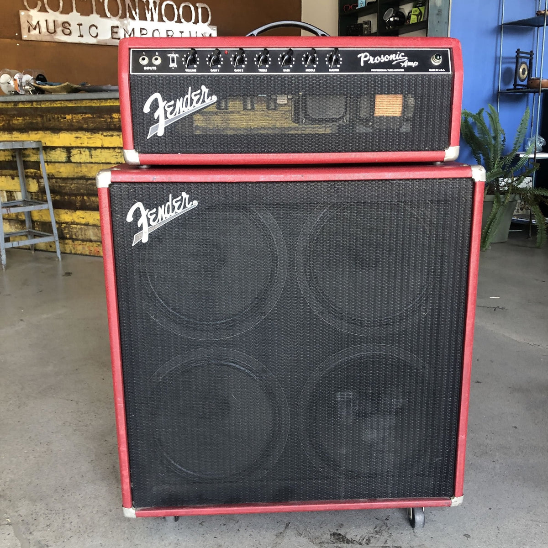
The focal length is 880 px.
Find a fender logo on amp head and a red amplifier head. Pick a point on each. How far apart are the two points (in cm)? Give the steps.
Fender logo on amp head: pixel (176, 108), depth: about 166.7 cm
Red amplifier head: pixel (288, 99), depth: about 167.5 cm
Difference in the image plane: about 21.4 cm
Depth difference = 167.5 - 166.7 = 0.8 cm
Total distance = sqrt(difference in the image plane^2 + depth difference^2) = sqrt(21.4^2 + 0.8^2) = 21.4 cm
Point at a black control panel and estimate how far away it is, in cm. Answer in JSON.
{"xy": [290, 60], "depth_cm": 165.9}
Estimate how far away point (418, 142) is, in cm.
170.5
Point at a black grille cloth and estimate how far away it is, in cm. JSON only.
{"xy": [294, 340], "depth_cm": 176.6}
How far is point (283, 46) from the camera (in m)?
1.66
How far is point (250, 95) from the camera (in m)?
1.67
